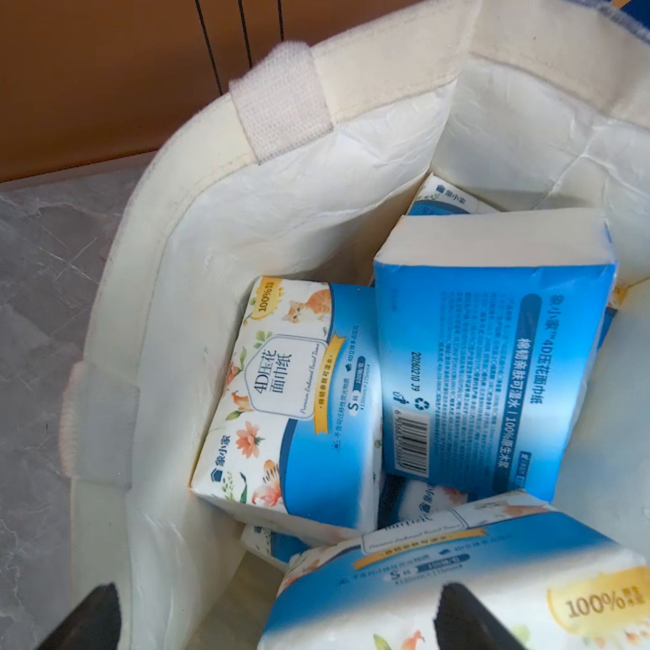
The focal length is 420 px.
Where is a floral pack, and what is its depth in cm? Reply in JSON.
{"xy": [288, 468], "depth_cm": 20.4}
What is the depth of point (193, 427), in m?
0.221
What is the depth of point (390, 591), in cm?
15.2
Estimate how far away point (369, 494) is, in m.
0.199
